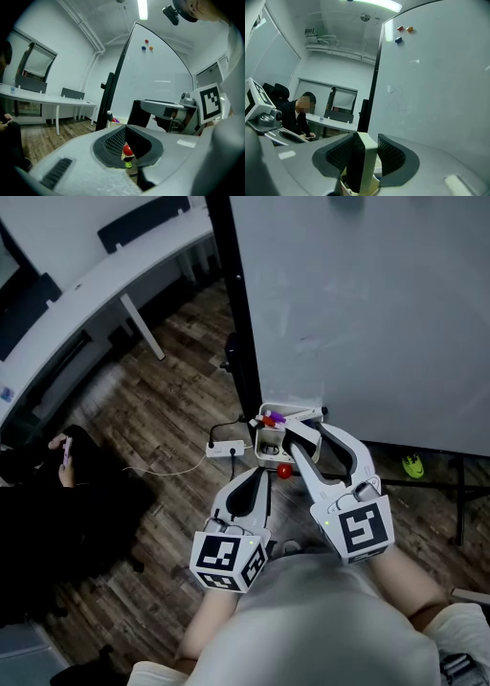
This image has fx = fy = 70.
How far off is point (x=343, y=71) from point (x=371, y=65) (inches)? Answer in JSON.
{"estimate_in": 39.0}
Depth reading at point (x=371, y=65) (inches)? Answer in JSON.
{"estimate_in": 93.6}
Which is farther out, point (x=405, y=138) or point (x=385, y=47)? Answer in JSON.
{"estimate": "point (x=385, y=47)"}
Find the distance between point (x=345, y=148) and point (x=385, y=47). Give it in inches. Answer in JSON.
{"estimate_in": 14.1}
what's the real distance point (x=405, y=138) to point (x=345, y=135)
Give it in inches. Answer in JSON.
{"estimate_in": 4.7}
